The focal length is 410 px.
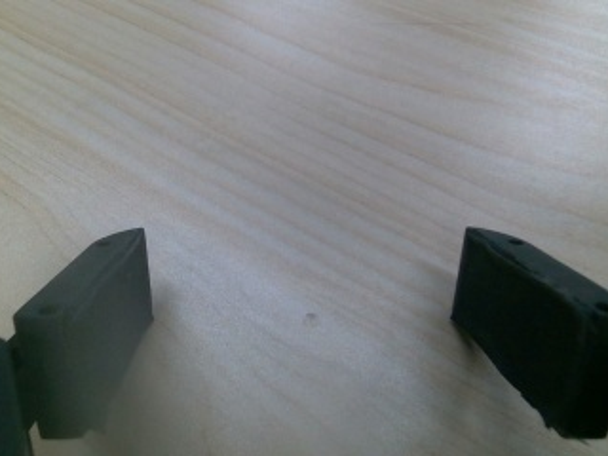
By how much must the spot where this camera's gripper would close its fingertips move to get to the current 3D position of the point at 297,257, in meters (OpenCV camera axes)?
(-0.001, 0.002, -0.002)

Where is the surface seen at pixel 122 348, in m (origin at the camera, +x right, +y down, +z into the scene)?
(-0.033, 0.022, 0.073)

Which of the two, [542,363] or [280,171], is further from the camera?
[280,171]

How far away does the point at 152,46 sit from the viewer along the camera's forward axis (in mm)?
148

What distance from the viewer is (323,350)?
0.327 ft

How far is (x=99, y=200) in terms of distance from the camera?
0.377ft

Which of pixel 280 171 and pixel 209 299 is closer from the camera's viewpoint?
pixel 209 299

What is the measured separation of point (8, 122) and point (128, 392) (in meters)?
0.098

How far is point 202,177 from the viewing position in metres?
0.121

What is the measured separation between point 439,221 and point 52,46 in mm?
149

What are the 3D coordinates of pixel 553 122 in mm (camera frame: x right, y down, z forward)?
(81, -35, 142)

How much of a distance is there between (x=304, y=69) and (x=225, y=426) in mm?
117

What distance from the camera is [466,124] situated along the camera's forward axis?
0.139 metres

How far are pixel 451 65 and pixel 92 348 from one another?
14.7cm

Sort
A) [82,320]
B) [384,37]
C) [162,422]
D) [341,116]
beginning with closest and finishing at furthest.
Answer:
[82,320] < [162,422] < [341,116] < [384,37]

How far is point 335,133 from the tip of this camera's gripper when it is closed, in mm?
43

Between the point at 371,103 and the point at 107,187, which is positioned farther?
the point at 371,103

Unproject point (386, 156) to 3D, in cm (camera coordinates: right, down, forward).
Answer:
(2.5, -2.2, 13.0)

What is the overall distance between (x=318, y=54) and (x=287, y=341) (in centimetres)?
10.5

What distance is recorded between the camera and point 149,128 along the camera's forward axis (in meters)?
0.129

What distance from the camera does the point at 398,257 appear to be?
0.372ft

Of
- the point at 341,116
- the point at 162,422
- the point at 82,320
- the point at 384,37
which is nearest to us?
the point at 82,320

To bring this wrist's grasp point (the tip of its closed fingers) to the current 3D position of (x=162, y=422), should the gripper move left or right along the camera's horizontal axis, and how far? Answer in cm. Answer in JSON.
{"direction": "left", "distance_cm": 3.0}

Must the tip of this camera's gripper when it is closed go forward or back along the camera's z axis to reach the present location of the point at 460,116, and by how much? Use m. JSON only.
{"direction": "forward", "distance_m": 0.028}

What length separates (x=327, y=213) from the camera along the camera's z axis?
0.118m

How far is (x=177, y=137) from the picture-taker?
0.420 ft
